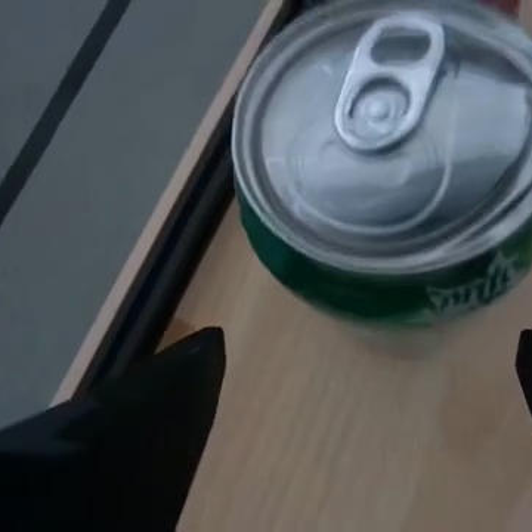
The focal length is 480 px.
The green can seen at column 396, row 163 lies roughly 5.1 cm from the fingertips.
